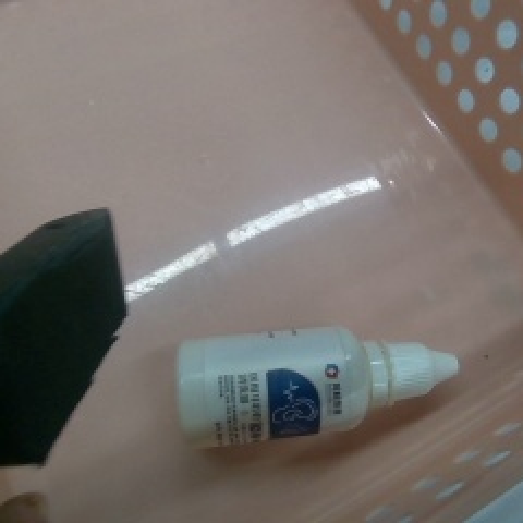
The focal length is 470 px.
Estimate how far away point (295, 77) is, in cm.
20.5
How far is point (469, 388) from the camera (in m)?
0.16
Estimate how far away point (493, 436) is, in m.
0.14
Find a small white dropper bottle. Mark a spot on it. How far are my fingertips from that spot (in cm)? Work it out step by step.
Where the fingertips would meet: at (326, 241), depth ≈ 10.8 cm
Small white dropper bottle: at (301, 386), depth ≈ 12.8 cm
Ahead = object depth - fingertip depth = 12.8 - 10.8 = 2.0 cm
Right of the fingertips ≈ -0.6 cm
Down from the fingertips ≈ 3.8 cm
Distance = √(ahead² + right² + down²) = √(2.0² + (-0.6)² + 3.8²) = 4.3 cm
